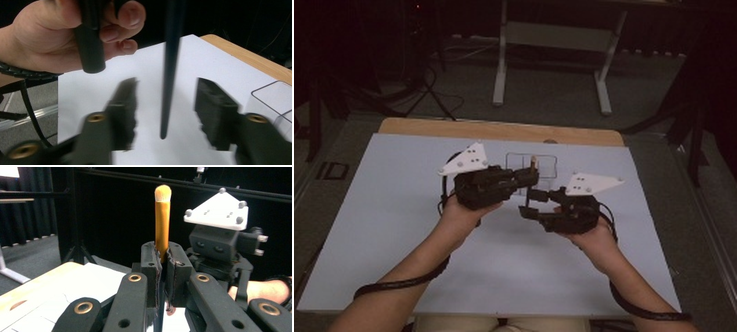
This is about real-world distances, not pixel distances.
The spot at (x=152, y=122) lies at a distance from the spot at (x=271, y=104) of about 19.9 cm.
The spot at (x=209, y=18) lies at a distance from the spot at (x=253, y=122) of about 166.5 cm.
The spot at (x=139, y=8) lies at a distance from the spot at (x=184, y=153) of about 23.9 cm.
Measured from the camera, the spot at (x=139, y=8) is 11.7 cm away.
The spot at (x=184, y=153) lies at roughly 26.7 cm from the camera.
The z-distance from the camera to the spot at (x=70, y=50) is 17.0 cm.
